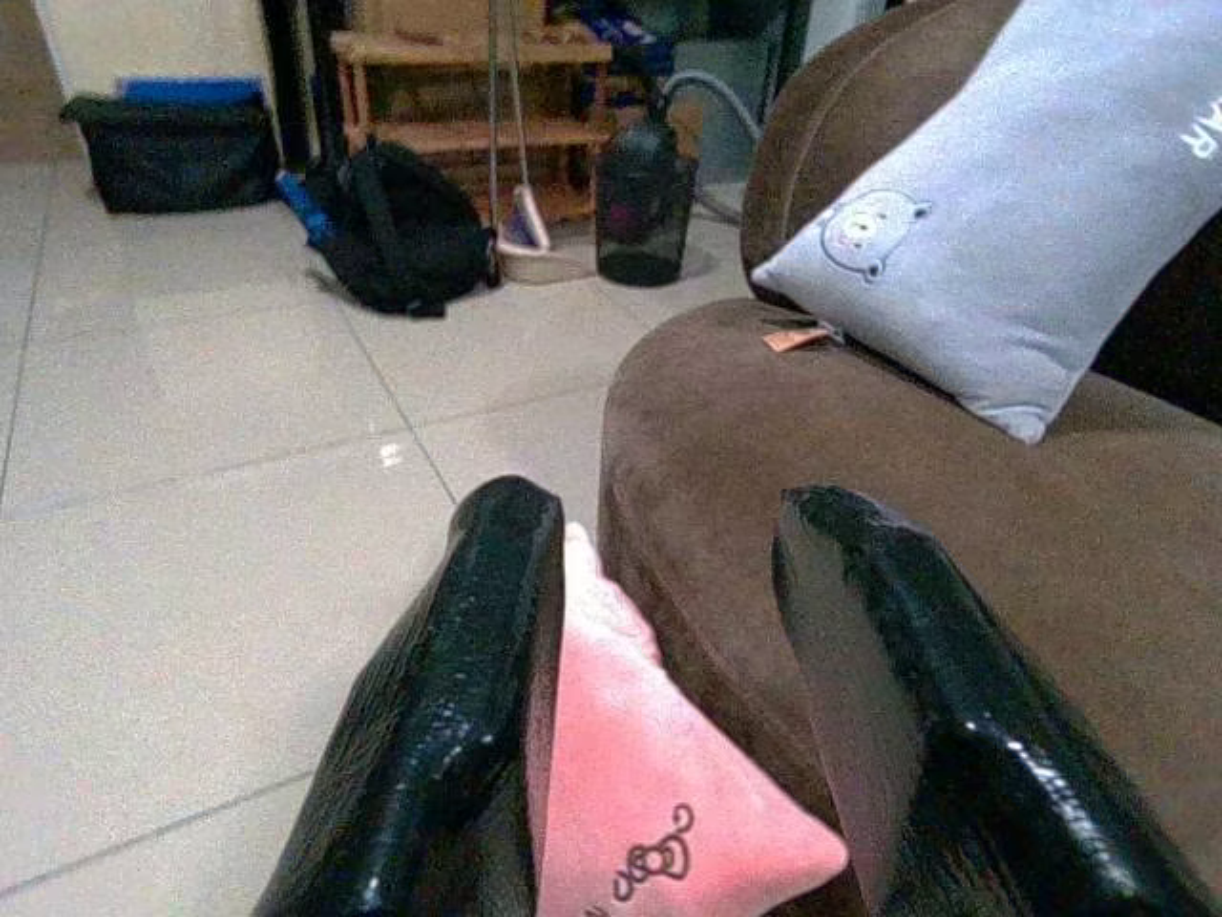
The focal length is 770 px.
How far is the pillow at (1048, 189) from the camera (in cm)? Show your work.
True span ≈ 20.8 cm
Opposite edges: (943, 107), (1153, 272)
Span in the image = sqrt((1153 - 943)^2 + (272 - 107)^2) = 267 px
Depth = focal length * true span / span in the image = 770 * 20.8 / 267 = 60.0 cm
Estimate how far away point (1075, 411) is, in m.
0.62
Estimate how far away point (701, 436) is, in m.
0.58
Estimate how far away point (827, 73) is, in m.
0.73
